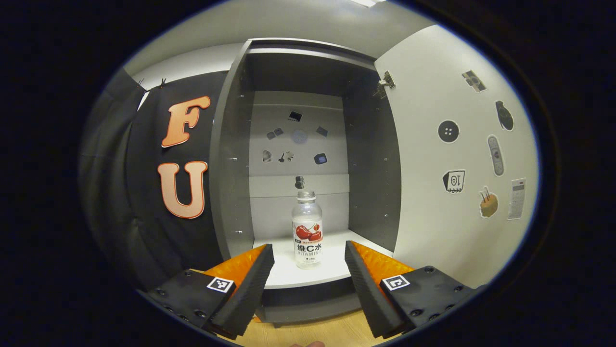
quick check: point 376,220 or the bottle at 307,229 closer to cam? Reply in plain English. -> Between point 376,220 and the bottle at 307,229, the lens is nearest to the bottle at 307,229.
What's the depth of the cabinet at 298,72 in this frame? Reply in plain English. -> From the lens, the cabinet at 298,72 is about 0.37 m away.
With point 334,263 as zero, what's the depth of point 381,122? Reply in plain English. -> Depth-wise, point 381,122 exceeds point 334,263 by 0.05 m.
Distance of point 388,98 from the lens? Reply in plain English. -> The z-distance from the camera to point 388,98 is 0.31 m.
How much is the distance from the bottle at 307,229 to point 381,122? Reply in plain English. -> The real-world distance between the bottle at 307,229 and point 381,122 is approximately 0.35 m.
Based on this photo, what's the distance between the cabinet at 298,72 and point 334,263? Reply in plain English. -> Between the cabinet at 298,72 and point 334,263, the distance is 0.60 m.
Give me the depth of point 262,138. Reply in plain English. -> Along the camera's viewing axis, point 262,138 is 0.51 m out.
